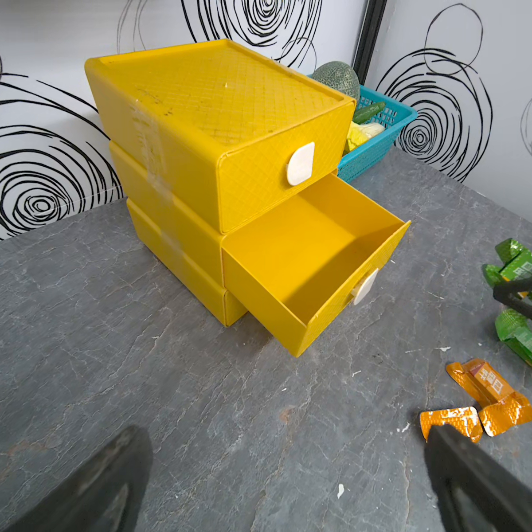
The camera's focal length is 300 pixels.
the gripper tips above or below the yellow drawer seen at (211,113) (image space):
below
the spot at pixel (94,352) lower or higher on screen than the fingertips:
higher
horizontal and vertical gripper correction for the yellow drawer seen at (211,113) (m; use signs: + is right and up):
-0.065, 0.084
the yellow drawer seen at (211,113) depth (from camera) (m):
0.260
